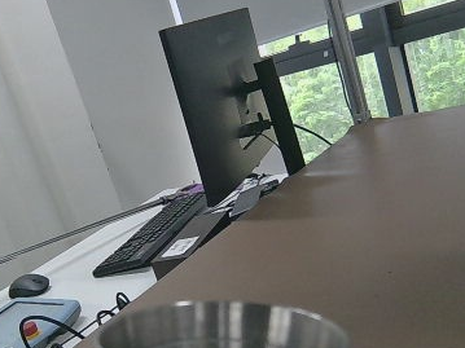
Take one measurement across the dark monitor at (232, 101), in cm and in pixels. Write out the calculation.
Real size ≈ 31.2 cm
Endpoints: (208, 18), (252, 169)
Size in pixels = √((252 − 208)² + (169 − 18)²) = 157 px
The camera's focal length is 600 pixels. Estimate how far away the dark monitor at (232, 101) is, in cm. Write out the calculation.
Depth = focal length × real size ÷ size in pixels = 600 × 31.2 ÷ 157 = 119.2 cm
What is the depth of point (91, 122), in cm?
252.2
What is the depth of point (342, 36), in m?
1.374
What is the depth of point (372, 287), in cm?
66.9
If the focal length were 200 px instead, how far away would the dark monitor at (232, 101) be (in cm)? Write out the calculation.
Depth = focal length × real size ÷ size in pixels = 200 × 31.2 ÷ 157 = 39.7 cm
